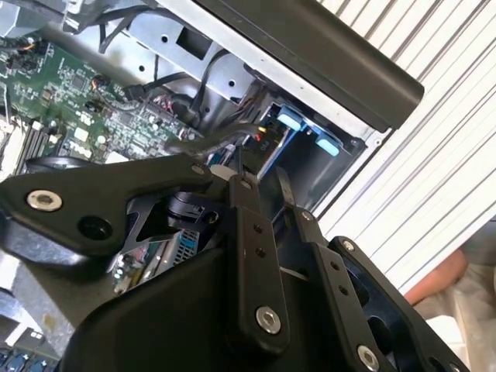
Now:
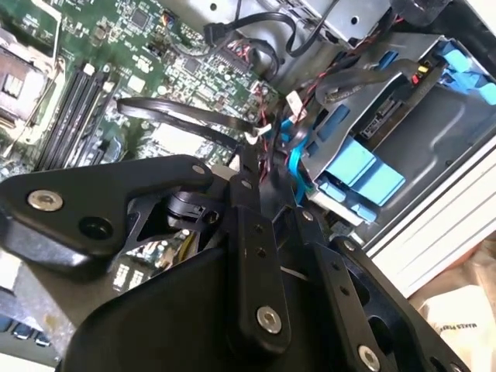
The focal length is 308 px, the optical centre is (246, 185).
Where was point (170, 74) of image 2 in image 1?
[108, 125]
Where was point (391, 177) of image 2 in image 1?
hidden
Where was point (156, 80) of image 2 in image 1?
[98, 131]
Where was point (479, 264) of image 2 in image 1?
[460, 291]
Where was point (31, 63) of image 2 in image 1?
out of view
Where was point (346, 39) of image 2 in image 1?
[227, 98]
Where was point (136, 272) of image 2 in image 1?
hidden
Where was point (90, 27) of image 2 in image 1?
[39, 91]
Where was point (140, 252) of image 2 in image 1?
hidden
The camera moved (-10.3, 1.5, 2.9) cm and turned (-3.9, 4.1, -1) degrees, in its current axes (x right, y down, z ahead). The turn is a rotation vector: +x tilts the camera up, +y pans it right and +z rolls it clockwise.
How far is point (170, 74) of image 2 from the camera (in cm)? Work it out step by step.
Same point in image 1: (108, 125)
Lens distortion: small
Corrected for the turn = (108, 125) rotated by (3.9, -4.1, 1) degrees = (79, 98)
Shift in x = 79 - 170 = -91 px
Pixels from centre = 79 - 246 = -167 px
Depth = (focal length × move right - pixels from centre × move ahead) / shift = (308 × (-10.3) - (-167) × 2.9) / (-91) = (-3172.4 - (-484.3)) / (-91) = -2688.1 / (-91) = 29.5 cm
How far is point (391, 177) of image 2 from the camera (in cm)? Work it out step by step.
Same point in image 1: hidden, so can't triangulate
Estimated depth ≈ 20.8 cm
